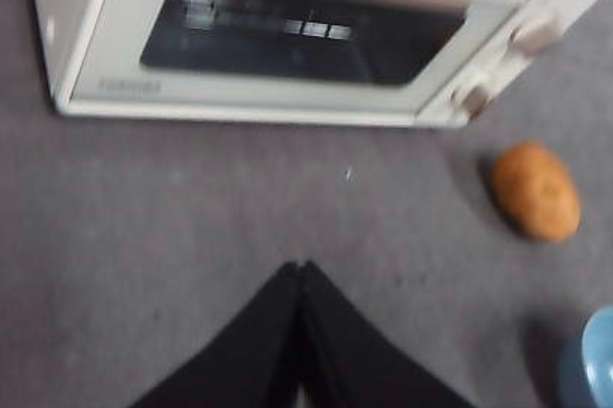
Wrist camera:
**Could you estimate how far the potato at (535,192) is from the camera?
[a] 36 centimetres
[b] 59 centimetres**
b

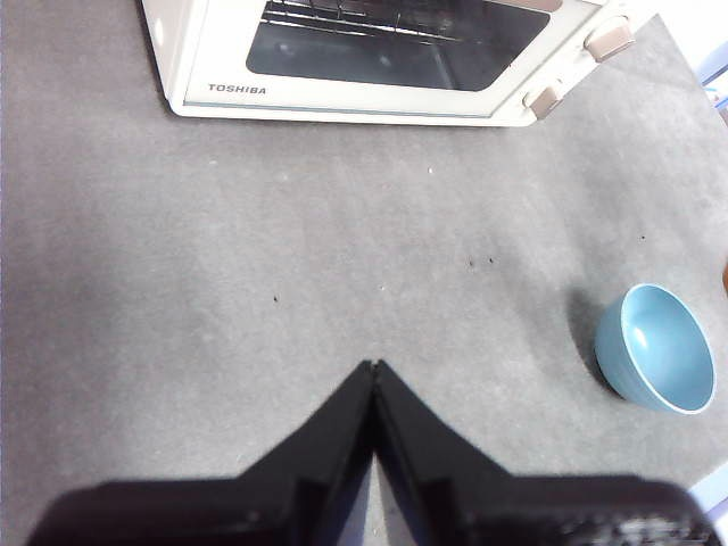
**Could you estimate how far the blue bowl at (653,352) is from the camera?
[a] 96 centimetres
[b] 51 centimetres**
b

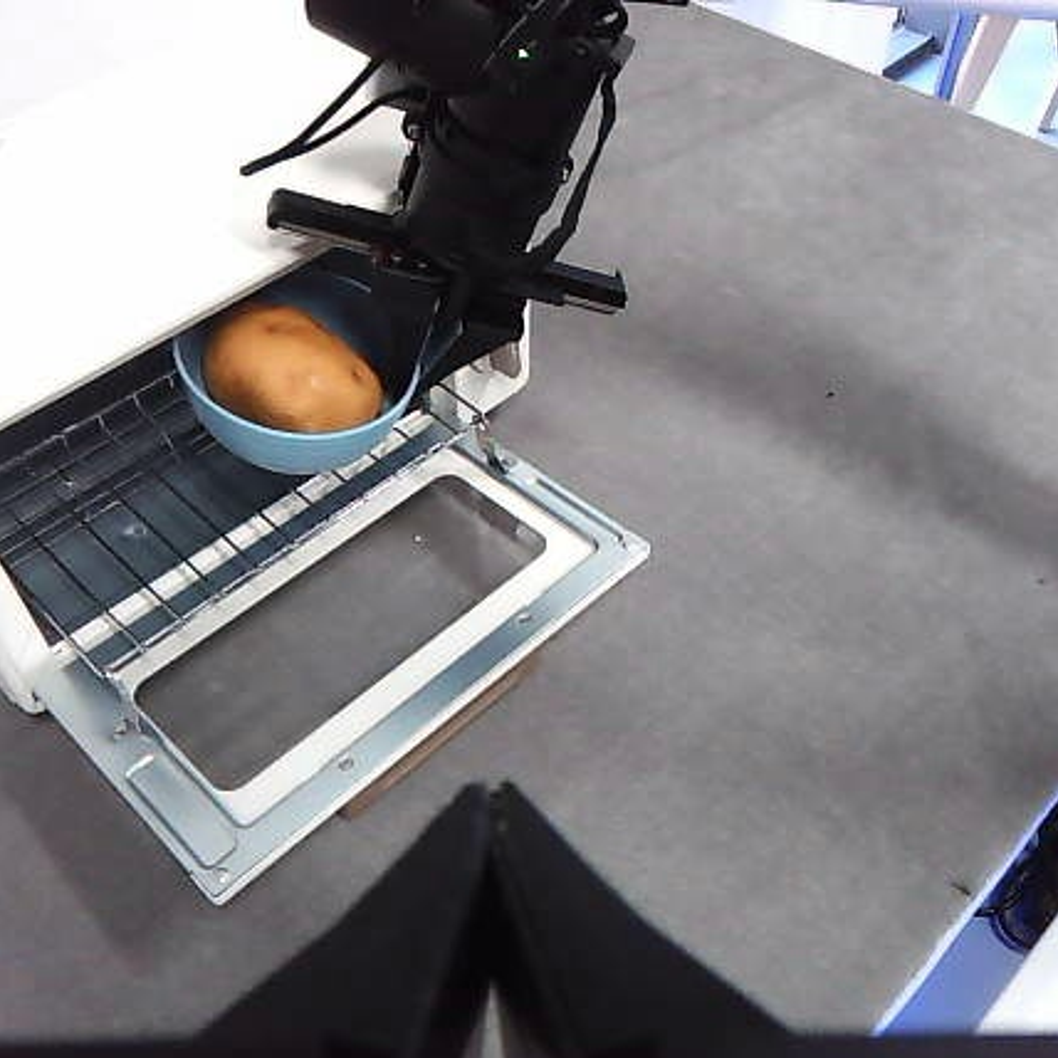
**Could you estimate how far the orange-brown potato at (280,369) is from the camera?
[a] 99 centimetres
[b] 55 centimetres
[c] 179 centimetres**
b

